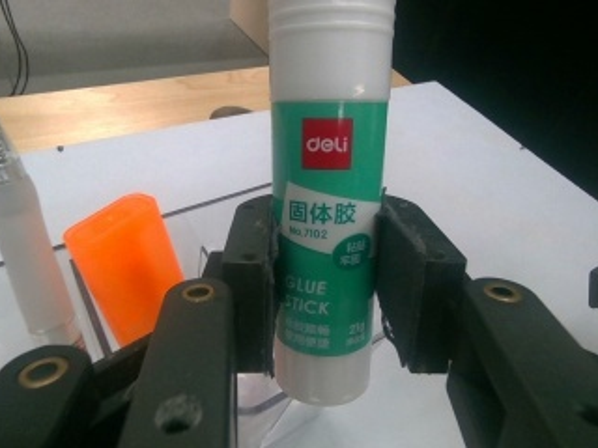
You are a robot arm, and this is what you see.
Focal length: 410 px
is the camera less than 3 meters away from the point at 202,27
Yes
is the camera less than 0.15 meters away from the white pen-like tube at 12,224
Yes
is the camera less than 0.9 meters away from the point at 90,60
No
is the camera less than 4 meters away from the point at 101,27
Yes
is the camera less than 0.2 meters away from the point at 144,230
Yes
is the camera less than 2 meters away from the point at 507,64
Yes
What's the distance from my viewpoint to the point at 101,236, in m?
About 0.097 meters
